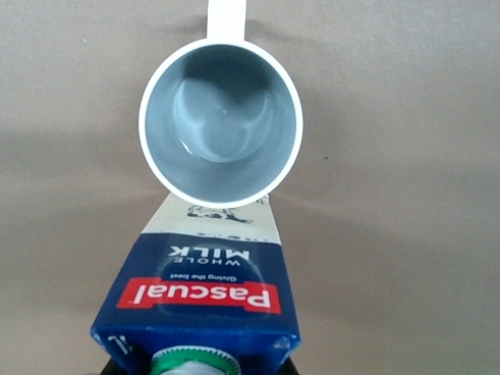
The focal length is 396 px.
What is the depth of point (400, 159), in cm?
29.3
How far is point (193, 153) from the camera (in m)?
0.286
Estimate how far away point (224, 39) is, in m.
0.175
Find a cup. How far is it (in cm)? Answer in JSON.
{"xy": [221, 122], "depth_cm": 28.1}
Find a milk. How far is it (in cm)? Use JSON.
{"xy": [202, 290], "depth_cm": 15.3}
